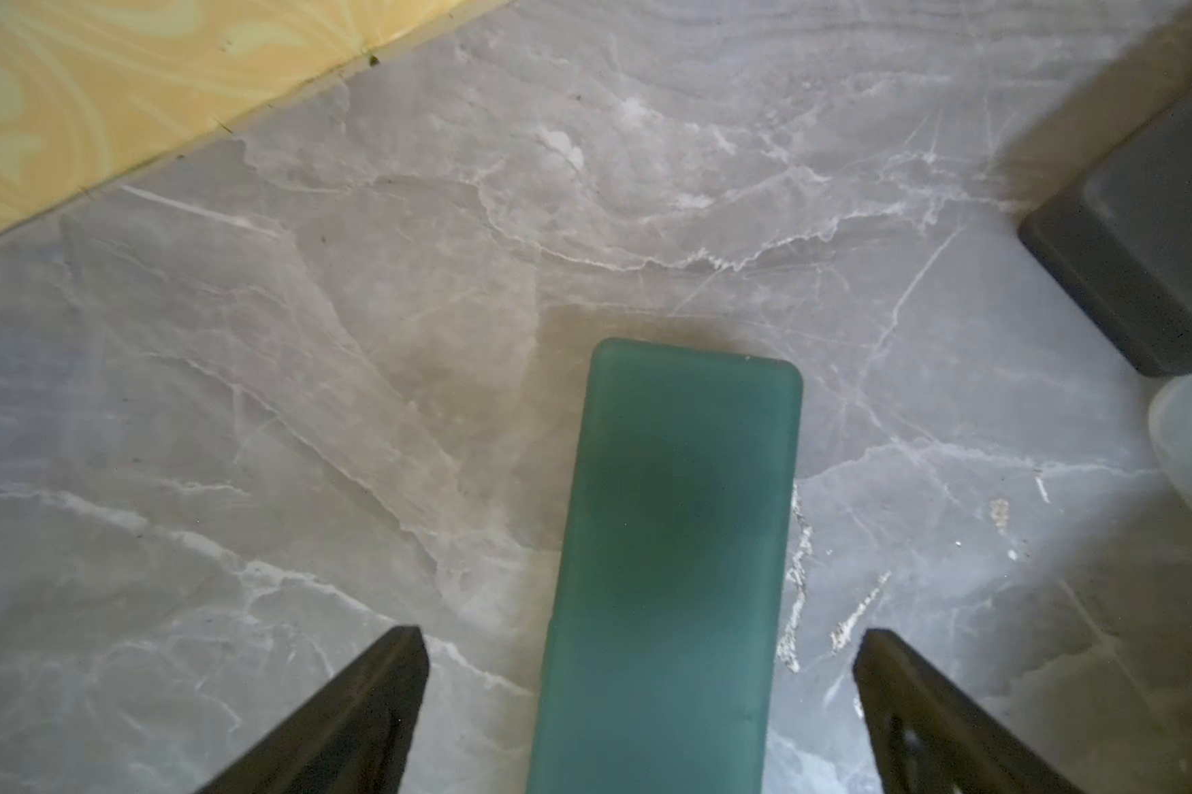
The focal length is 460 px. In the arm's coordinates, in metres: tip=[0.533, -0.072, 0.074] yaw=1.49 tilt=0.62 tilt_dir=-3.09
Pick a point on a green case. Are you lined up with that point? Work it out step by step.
Green case: at (676, 565)
Going straight down, the gripper lands at: (645, 594)
Gap right in the image: about 0.009 m
Gap up in the image: about 0.008 m
Image right, in the arm's axes = (cos(yaw), sin(yaw)) = (cos(1.49), sin(1.49)) = (0.081, 0.997)
Image up, in the arm's axes = (-sin(yaw), cos(yaw)) = (-0.997, 0.081)
Move = gap right * image right + gap up * image up = 0.009 * (0.081, 0.997) + 0.008 * (-0.997, 0.081) = (-0.007, 0.010) m
Goal = tip + move = (0.533, -0.072) + (-0.007, 0.010) = (0.526, -0.062) m
Distance to move = sqrt((-0.007)^2 + 0.010^2) = 0.012 m
Lined up (within 0.02 m)? 0.012 < 0.02, so yes
